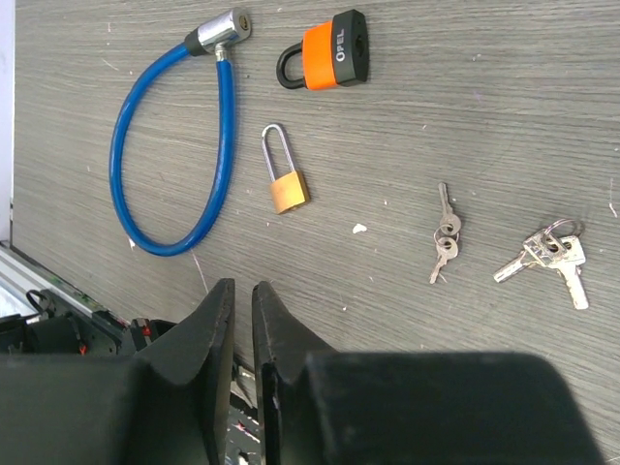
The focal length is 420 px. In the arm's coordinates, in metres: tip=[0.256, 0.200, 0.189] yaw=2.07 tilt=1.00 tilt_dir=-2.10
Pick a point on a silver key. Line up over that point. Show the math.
Silver key: pixel (447, 247)
Going straight down, the gripper lands at: (408, 249)
Gap right in the image: about 0.025 m
Gap up in the image: about 0.002 m
Image right, in the arm's axes = (cos(yaw), sin(yaw)) = (cos(2.07), sin(2.07)) = (-0.479, 0.878)
Image up, in the arm's axes = (-sin(yaw), cos(yaw)) = (-0.878, -0.479)
Move = gap right * image right + gap up * image up = 0.025 * (-0.479, 0.878) + 0.002 * (-0.878, -0.479) = (-0.014, 0.021) m
New position = tip + move = (0.256, 0.200) + (-0.014, 0.021) = (0.242, 0.221) m
Length of the move = sqrt((-0.014)^2 + 0.021^2) = 0.025 m
Already lined up (within 0.02 m)? 0.025 >= 0.02, so no
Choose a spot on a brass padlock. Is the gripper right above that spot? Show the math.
Brass padlock: pixel (290, 193)
Going straight down, the gripper lands at: (408, 249)
Gap right in the image: about -0.088 m
Gap up in the image: about 0.040 m
Image right, in the arm's axes = (cos(yaw), sin(yaw)) = (cos(2.07), sin(2.07)) = (-0.479, 0.878)
Image up, in the arm's axes = (-sin(yaw), cos(yaw)) = (-0.878, -0.479)
Move = gap right * image right + gap up * image up = -0.088 * (-0.479, 0.878) + 0.040 * (-0.878, -0.479) = (0.007, -0.096) m
New position = tip + move = (0.256, 0.200) + (0.007, -0.096) = (0.263, 0.104) m
Length of the move = sqrt(0.007^2 + (-0.096)^2) = 0.096 m
Lined up (within 0.02 m)? 0.096 >= 0.02, so no
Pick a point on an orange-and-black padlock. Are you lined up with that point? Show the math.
Orange-and-black padlock: pixel (332, 48)
Going straight down, the gripper lands at: (408, 249)
Gap right in the image: about -0.044 m
Gap up in the image: about 0.135 m
Image right, in the arm's axes = (cos(yaw), sin(yaw)) = (cos(2.07), sin(2.07)) = (-0.479, 0.878)
Image up, in the arm's axes = (-sin(yaw), cos(yaw)) = (-0.878, -0.479)
Move = gap right * image right + gap up * image up = -0.044 * (-0.479, 0.878) + 0.135 * (-0.878, -0.479) = (-0.097, -0.103) m
New position = tip + move = (0.256, 0.200) + (-0.097, -0.103) = (0.159, 0.097) m
Length of the move = sqrt((-0.097)^2 + (-0.103)^2) = 0.141 m
Lined up (within 0.02 m)? 0.141 >= 0.02, so no
